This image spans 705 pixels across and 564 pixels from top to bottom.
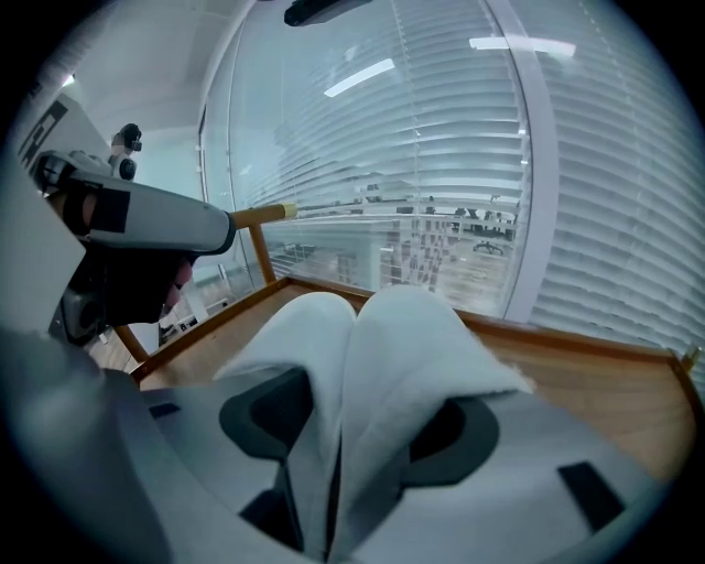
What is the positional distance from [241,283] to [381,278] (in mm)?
1296

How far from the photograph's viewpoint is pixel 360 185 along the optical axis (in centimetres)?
29.0

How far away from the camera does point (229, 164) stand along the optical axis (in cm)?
58.9

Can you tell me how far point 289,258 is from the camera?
1.798 feet

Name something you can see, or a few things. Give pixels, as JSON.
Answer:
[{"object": "slippers", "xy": [379, 331]}]

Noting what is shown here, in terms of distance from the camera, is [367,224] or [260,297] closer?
[260,297]

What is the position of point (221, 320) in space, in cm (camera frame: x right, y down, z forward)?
(-19.0, 5.1, 18.4)

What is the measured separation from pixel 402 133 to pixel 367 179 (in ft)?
0.325

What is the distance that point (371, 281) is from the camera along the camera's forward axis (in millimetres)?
361

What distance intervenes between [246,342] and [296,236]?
0.385 m

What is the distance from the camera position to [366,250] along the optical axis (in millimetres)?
342

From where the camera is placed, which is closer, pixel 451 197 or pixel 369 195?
pixel 451 197

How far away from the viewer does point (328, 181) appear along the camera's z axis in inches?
13.00

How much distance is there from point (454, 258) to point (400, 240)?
0.096 meters

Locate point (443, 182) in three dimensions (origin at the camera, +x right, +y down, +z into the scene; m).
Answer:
(0.117, -0.145, 0.205)

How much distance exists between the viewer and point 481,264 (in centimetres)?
21.3

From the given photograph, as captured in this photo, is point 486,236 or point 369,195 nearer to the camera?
point 486,236

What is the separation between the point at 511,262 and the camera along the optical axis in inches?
7.09
